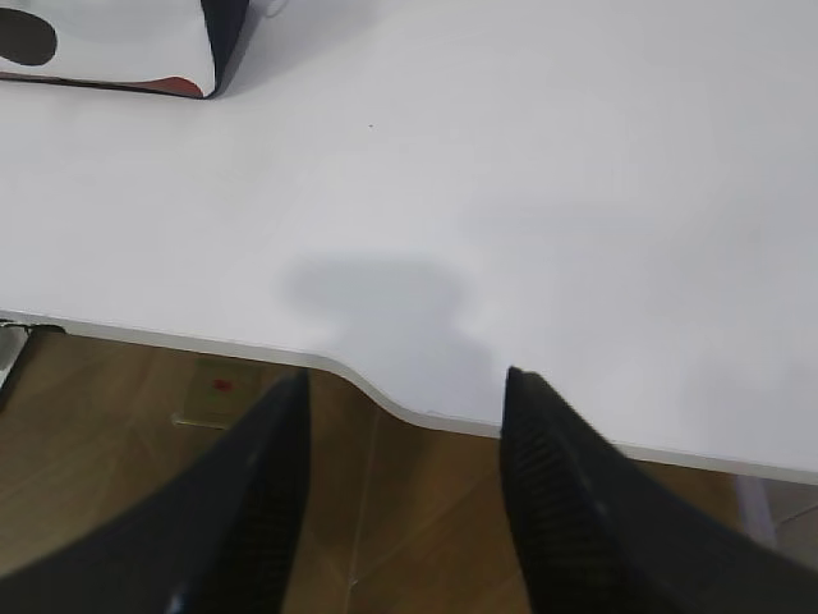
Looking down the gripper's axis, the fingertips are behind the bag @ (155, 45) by 0.330 m.
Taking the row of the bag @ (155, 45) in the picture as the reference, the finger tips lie below it.
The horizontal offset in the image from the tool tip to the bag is 0.152 m left.
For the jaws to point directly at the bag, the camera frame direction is up.
